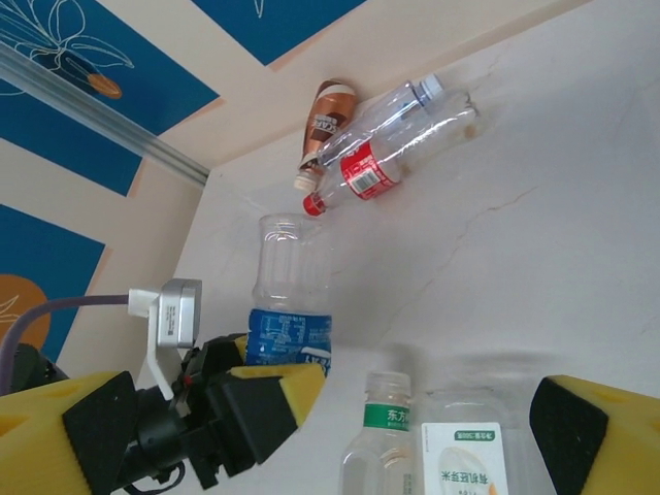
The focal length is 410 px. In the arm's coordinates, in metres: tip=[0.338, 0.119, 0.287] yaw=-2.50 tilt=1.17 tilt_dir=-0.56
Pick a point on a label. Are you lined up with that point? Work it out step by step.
Label: at (293, 341)
Where the gripper would land if lowered straight down: (595, 466)
Gap right in the picture ≈ -0.131 m
Gap up in the picture ≈ 0.072 m
Picture right, in the arm's axes = (cos(yaw), sin(yaw)) = (cos(-2.50), sin(-2.50)) = (-0.801, -0.598)
Picture up, in the arm's axes = (-sin(yaw), cos(yaw)) = (0.598, -0.801)
Move = gap right × picture right + gap up × picture up = -0.131 × (-0.801, -0.598) + 0.072 × (0.598, -0.801) = (0.148, 0.021) m
Target = tip + move = (0.338, 0.119) + (0.148, 0.021) = (0.486, 0.140) m
Length of the move = √(0.148² + 0.021²) = 0.149 m
Lined up (within 0.02 m)? 0.149 ≥ 0.02, so no
